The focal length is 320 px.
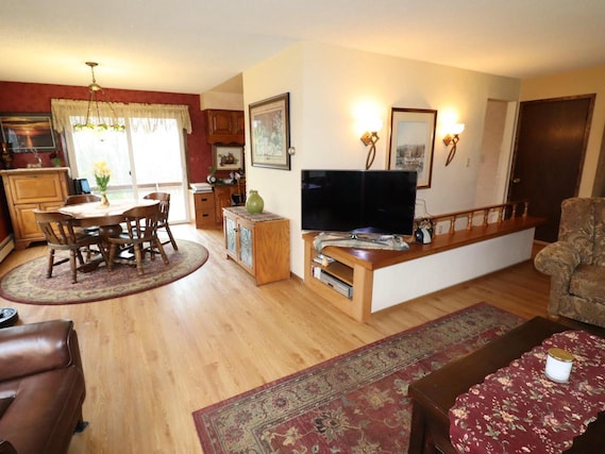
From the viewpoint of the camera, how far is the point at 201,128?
243 inches

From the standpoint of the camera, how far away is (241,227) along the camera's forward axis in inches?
146

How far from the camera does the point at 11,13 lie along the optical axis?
227 cm

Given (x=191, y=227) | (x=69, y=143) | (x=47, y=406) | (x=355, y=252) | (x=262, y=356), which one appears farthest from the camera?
(x=191, y=227)

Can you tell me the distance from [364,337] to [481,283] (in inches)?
72.9

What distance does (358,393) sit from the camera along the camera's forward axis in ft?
6.45

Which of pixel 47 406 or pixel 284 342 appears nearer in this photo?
pixel 47 406

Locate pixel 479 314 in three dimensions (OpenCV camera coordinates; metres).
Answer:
(1.59, 0.79, 2.95)

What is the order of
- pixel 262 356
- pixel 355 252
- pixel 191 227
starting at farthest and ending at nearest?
pixel 191 227, pixel 355 252, pixel 262 356

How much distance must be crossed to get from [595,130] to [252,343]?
502 cm

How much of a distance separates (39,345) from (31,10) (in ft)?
7.90

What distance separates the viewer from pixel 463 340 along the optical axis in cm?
253

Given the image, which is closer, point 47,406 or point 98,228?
point 47,406

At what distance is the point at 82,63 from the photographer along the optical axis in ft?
12.0

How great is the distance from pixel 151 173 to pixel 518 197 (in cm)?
637

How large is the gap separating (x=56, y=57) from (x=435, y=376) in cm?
462

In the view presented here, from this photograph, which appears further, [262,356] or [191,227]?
[191,227]

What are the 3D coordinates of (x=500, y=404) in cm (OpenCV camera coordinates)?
(77, 70, 129)

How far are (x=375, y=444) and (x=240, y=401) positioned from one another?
0.79 meters

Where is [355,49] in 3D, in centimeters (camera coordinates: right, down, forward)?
(53, -179, 324)

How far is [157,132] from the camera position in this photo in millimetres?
5810

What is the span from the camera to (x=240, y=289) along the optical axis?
3.45 m

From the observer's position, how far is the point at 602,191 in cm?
451
